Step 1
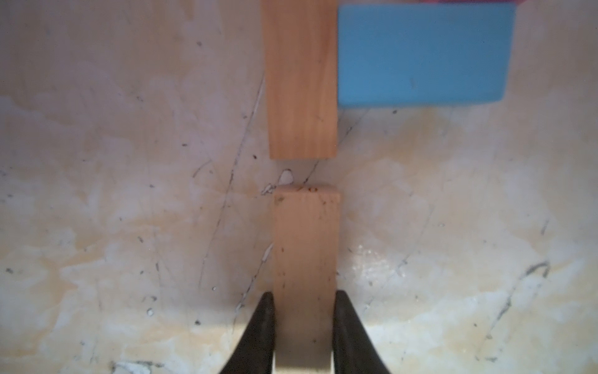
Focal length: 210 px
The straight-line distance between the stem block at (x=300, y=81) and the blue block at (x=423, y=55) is forty-one millimetres.
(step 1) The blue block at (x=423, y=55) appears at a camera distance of sixty-nine millimetres.
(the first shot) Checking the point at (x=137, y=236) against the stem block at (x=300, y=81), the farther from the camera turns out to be the point at (x=137, y=236).
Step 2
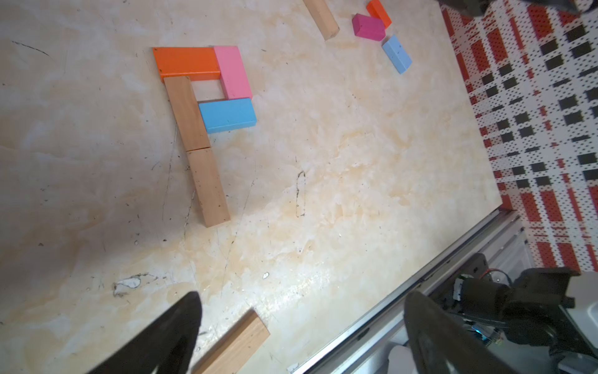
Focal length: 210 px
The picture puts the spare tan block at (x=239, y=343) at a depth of two hundred nine millimetres.
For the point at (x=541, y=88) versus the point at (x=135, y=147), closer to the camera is the point at (x=135, y=147).
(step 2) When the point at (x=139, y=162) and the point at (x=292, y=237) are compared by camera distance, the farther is the point at (x=292, y=237).
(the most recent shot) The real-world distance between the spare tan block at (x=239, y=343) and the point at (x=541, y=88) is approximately six hundred ninety-one millimetres.
